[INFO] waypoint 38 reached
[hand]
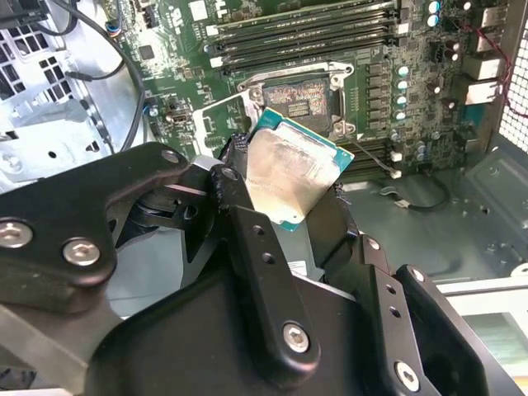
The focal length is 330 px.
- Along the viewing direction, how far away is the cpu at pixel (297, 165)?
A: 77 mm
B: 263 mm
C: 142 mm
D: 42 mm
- C
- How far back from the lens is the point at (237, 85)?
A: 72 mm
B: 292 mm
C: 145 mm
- B
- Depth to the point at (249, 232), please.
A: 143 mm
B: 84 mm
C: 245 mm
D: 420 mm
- B
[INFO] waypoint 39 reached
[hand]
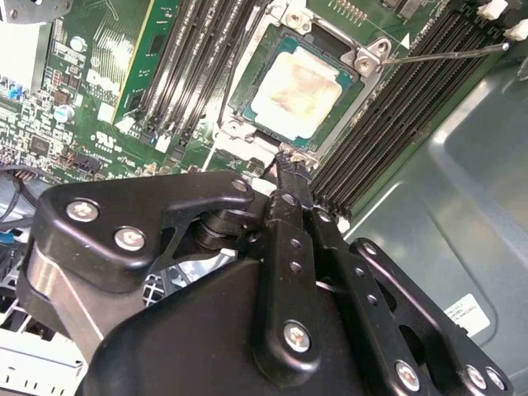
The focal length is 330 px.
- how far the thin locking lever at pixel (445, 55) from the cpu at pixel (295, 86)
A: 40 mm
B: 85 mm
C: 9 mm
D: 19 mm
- B
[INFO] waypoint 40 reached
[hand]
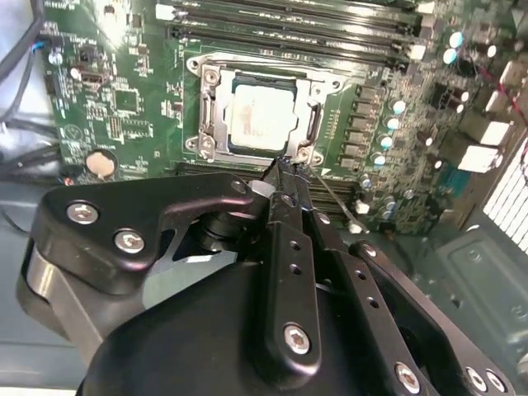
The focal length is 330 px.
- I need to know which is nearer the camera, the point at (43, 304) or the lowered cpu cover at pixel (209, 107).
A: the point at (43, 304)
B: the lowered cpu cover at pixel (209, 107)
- A
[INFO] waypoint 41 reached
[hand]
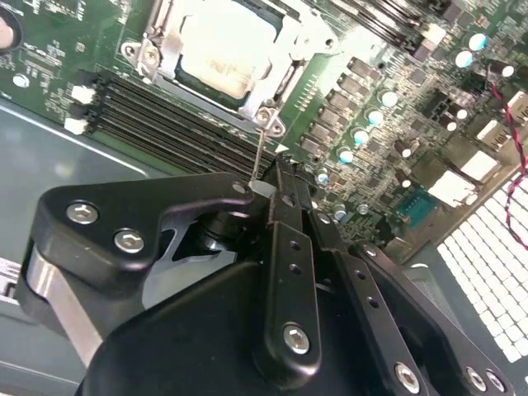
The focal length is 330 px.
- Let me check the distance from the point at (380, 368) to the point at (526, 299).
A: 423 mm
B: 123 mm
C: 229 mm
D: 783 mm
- B
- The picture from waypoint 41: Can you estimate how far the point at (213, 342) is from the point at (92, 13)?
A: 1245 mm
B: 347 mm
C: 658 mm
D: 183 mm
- D
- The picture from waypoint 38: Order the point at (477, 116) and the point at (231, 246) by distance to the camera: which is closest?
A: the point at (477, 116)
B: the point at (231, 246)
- B
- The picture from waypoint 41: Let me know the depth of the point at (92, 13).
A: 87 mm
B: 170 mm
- B
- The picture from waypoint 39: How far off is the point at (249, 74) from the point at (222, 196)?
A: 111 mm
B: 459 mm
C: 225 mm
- A
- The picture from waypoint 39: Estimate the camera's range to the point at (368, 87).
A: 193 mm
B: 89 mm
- A
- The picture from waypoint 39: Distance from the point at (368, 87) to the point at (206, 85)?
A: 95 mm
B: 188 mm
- A
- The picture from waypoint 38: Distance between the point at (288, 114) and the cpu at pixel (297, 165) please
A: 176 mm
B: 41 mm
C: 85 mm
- A
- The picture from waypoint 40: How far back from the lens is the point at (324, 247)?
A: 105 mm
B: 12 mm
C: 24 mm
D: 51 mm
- A
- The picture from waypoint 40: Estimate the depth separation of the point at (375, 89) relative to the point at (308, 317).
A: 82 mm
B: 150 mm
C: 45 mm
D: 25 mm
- B
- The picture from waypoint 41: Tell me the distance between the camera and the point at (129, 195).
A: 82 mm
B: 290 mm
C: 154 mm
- A
